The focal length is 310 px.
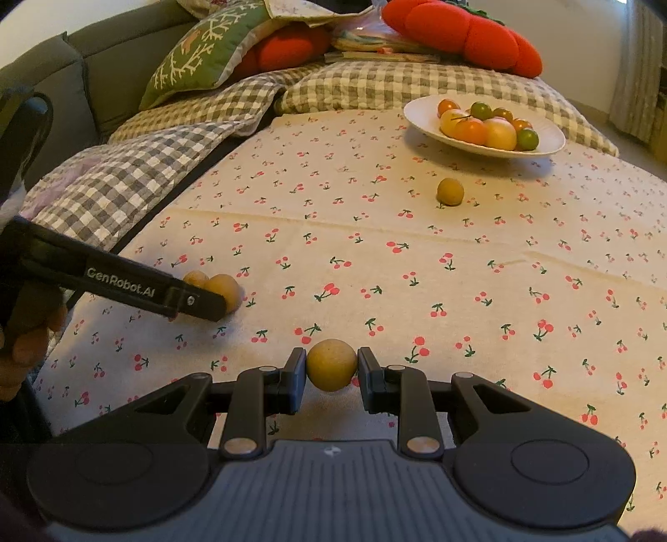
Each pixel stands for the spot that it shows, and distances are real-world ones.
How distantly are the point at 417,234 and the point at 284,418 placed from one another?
17.3 centimetres

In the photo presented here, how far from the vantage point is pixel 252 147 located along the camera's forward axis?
16.73 inches

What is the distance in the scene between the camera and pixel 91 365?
7.67 inches

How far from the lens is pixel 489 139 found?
11.39 inches

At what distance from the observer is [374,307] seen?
0.203 metres

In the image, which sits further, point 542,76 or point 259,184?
point 542,76

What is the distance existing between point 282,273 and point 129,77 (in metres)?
0.879

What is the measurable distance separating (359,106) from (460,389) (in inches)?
19.83

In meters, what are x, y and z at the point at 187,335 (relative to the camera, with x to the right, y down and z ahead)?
(-0.104, 0.038, 0.206)

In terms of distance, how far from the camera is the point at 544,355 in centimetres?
15.6

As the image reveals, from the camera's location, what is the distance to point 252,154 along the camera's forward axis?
40.8 cm

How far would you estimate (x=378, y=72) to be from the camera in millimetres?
439

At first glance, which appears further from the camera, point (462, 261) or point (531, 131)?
point (531, 131)

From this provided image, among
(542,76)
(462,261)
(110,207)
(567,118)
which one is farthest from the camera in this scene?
(542,76)

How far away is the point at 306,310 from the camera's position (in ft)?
0.688

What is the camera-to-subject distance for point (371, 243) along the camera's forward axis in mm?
246

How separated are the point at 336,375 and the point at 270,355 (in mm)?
72

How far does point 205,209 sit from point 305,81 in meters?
0.328

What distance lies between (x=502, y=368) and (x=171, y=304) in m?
0.183

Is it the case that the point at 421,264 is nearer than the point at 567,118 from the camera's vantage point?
Yes

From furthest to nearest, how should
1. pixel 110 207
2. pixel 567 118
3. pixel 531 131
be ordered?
pixel 567 118, pixel 110 207, pixel 531 131

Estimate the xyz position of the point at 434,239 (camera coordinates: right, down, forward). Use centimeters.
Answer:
(8.3, -3.5, 23.9)

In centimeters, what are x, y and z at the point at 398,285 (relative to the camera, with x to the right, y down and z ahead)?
(4.6, 0.2, 21.3)
